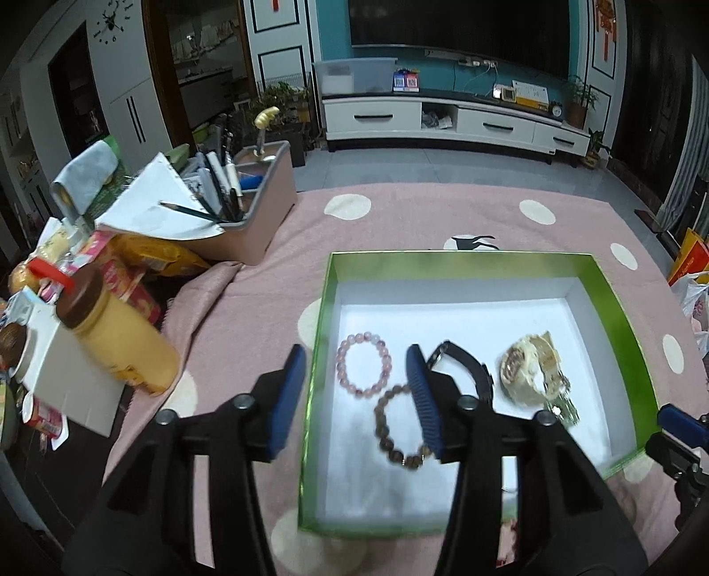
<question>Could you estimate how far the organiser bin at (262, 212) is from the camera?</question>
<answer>Estimated at 12.7 inches.</answer>
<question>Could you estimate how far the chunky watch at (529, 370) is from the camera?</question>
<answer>Estimated at 6.8 inches.</answer>
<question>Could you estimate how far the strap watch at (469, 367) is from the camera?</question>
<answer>Estimated at 8.4 inches.</answer>
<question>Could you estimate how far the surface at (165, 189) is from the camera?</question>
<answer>Estimated at 11.4 inches.</answer>
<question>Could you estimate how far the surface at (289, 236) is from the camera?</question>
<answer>Estimated at 14.4 inches.</answer>
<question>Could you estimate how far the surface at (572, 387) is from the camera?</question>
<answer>Estimated at 7.4 inches.</answer>
